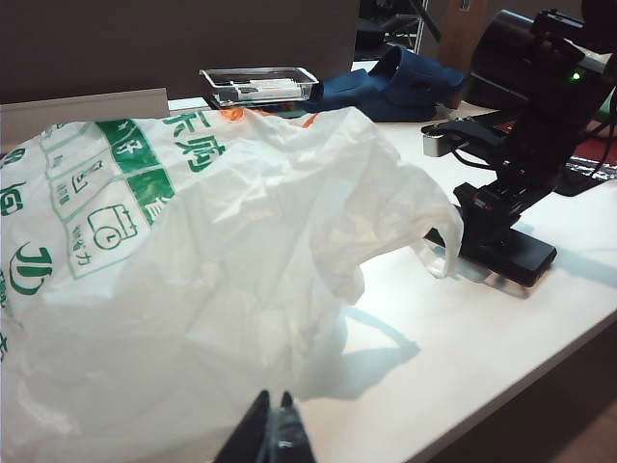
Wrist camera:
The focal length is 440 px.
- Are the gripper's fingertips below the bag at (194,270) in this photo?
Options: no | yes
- yes
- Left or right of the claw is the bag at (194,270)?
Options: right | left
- left
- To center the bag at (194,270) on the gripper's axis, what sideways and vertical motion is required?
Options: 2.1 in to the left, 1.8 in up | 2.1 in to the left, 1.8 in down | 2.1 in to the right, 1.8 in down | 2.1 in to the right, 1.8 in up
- 2.1 in to the left, 1.8 in down
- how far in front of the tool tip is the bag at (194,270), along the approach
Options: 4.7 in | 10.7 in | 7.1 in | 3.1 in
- 4.7 in
